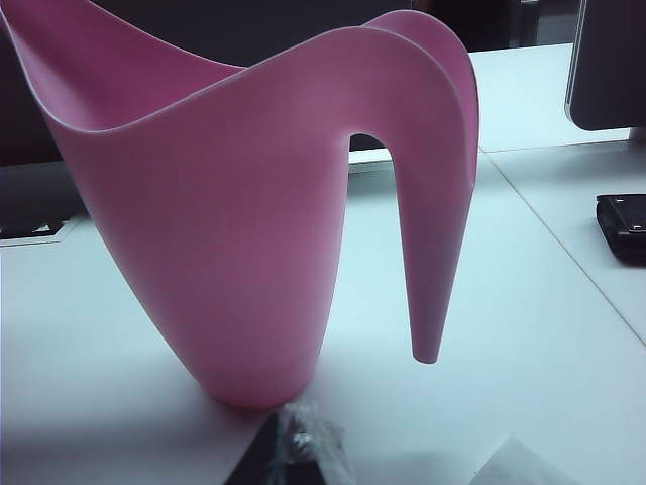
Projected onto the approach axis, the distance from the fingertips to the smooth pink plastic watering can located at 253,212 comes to 0.102 metres.
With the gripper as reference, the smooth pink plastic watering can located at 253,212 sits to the left.
